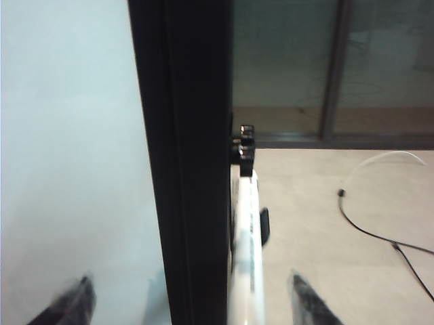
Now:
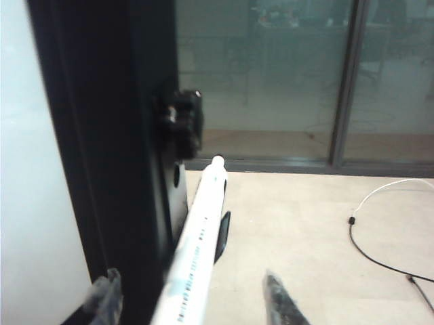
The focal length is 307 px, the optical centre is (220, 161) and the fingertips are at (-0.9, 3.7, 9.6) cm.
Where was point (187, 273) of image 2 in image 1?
[249, 257]
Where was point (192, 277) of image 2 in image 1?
[252, 260]
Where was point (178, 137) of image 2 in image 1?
[243, 163]
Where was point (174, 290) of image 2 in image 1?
[243, 270]
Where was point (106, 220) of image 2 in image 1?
[191, 223]
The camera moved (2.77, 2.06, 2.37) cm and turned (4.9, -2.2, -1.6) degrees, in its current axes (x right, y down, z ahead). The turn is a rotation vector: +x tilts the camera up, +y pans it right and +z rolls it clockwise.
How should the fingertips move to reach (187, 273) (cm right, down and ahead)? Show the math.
In image 1: (249, 257)
Lens distortion: small
Without the rotation = (249, 257) rotated by (-4.9, 2.2, 1.6) degrees = (259, 288)
Disparity in x = 259 - 187 = 72 px
Pixels from centre = 259 - 220 = 39 px
Depth = (focal length · move right - pixels from centre · move ahead) / disparity = (307 · 2.77 - 39 · 2.37) / 72 = (850.39 - 92.43) / 72 = 757.96 / 72 = 10.5 cm
Right of the camera = (x - centre x) · depth / focal length = (187 - 220) · 10.5 / 307 = -1.1 cm
Down from the camera = (y - centre y) · depth / focal length = (273 - 161) · 10.5 / 307 = 3.8 cm
From the fingertips = (right, down, depth) - fingertips = (-1.1, 3.8, 10.5) - (-0.9, 3.7, 9.6) = (-0.2, 0.1, 0.9) cm
Is that point where the fingertips would close? maybe
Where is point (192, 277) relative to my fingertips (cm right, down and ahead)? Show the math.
In image 1: (252, 260)
Lens distortion: small
Without the rotation = (252, 260) rotated by (-4.9, 2.2, 1.6) degrees = (262, 291)
Disparity in x = 262 - 192 = 70 px
Pixels from centre = 262 - 220 = 42 px
Depth = (focal length · move right - pixels from centre · move ahead) / disparity = (307 · 2.77 - 42 · 2.37) / 70 = (850.39 - 99.54) / 70 = 750.85 / 70 = 10.7 cm
Right of the camera = (x - centre x) · depth / focal length = (192 - 220) · 10.7 / 307 = -1.0 cm
Down from the camera = (y - centre y) · depth / focal length = (277 - 161) · 10.7 / 307 = 4.0 cm
From the fingertips = (right, down, depth) - fingertips = (-1.0, 4.0, 10.7) - (-0.9, 3.7, 9.6) = (-0.1, 0.3, 1.1) cm
Is that point where the fingertips would close? maybe
